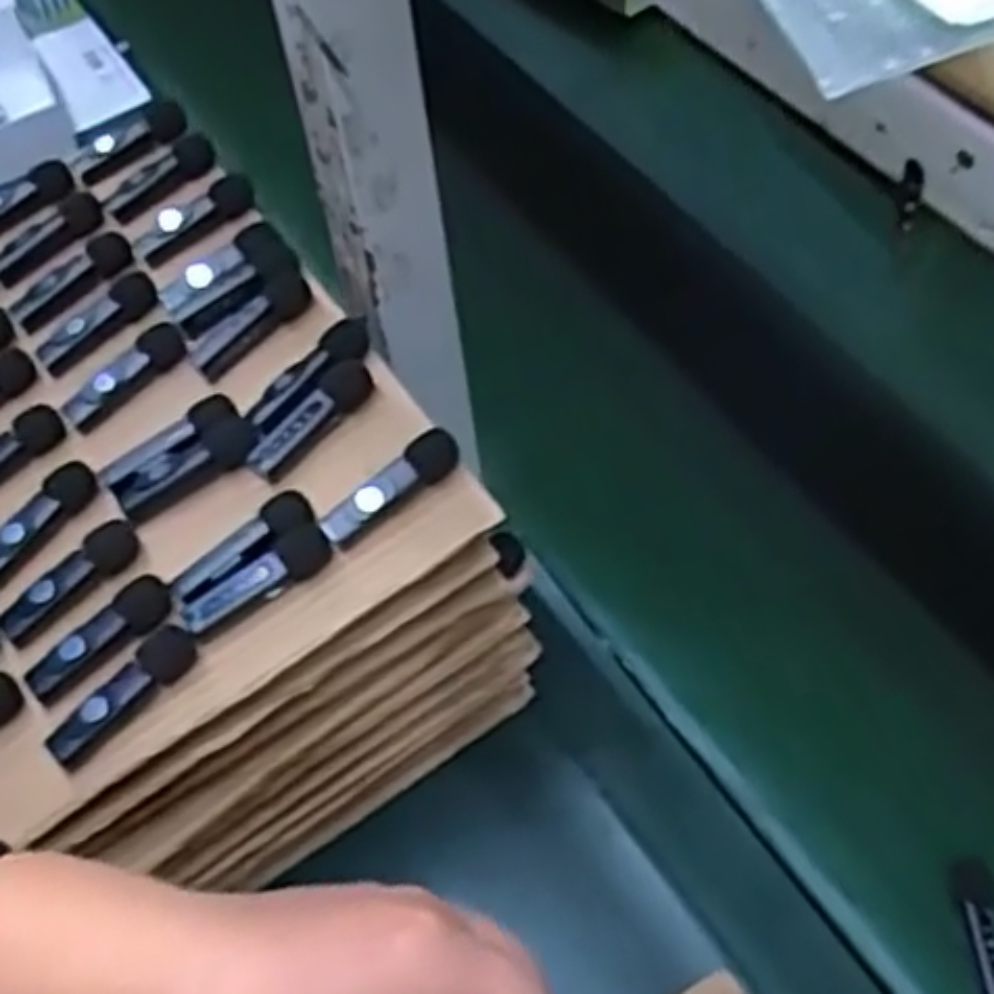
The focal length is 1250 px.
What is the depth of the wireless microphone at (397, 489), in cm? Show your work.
Edges: (324, 535), (454, 442)
Real span across the line of sight ≈ 6.7 cm
Apparent span = √((454 − 324)² + (535 − 442)²) = 160 px
Depth = focal length × real span ÷ apparent span = 1250 × 6.7 ÷ 160 = 52.3 cm
